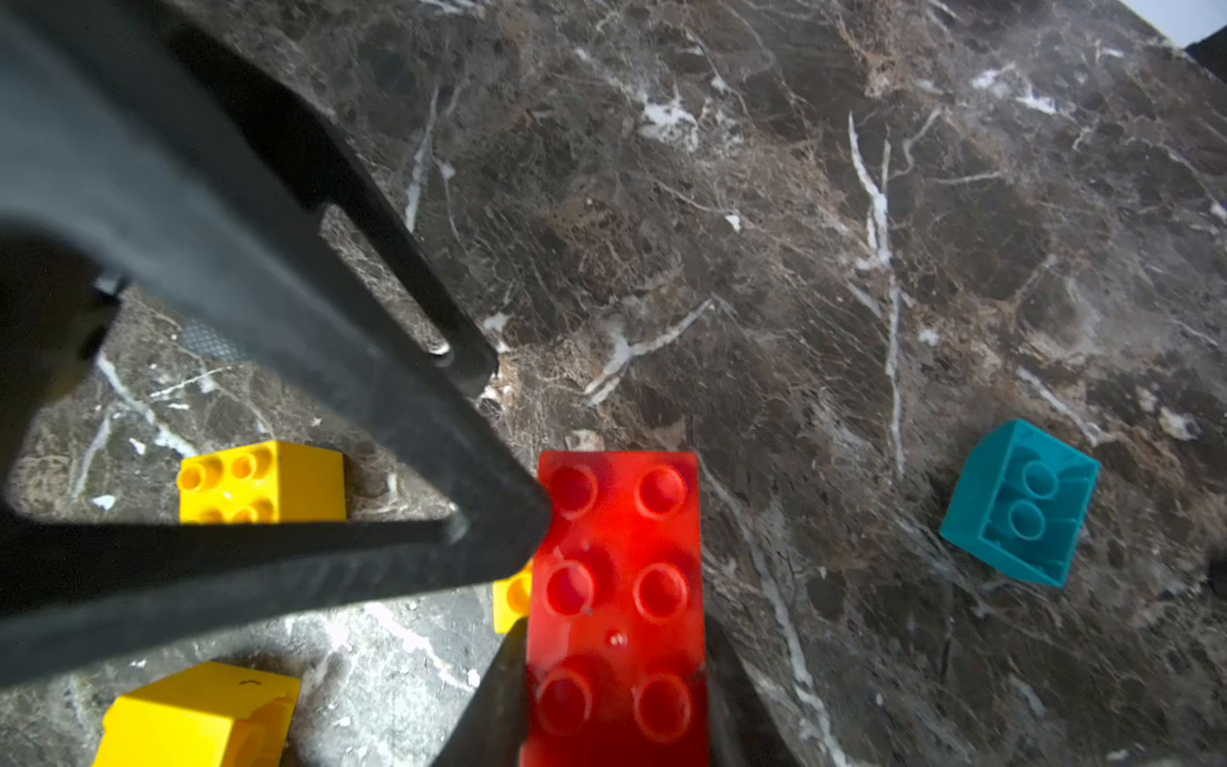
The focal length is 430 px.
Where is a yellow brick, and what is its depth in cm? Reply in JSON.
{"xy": [270, 480], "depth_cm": 14.2}
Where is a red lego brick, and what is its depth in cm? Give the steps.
Position in the image: (615, 619)
Opposite edges: (531, 609), (703, 609)
Apparent size = 703 - 531 = 172 px
Actual size: about 3.1 cm
Distance = focal length * actual size / apparent size = 430 * 3.1 / 172 = 7.8 cm
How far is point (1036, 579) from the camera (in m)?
0.16
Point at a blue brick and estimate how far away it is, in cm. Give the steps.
Position in the image: (1024, 488)
Opposite edges: (998, 569), (1047, 434)
Apparent size = sqrt((1047 - 998)^2 + (569 - 434)^2) = 144 px
Actual size: about 5.1 cm
Distance = focal length * actual size / apparent size = 430 * 5.1 / 144 = 15.2 cm
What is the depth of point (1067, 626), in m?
0.17
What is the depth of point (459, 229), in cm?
20.4
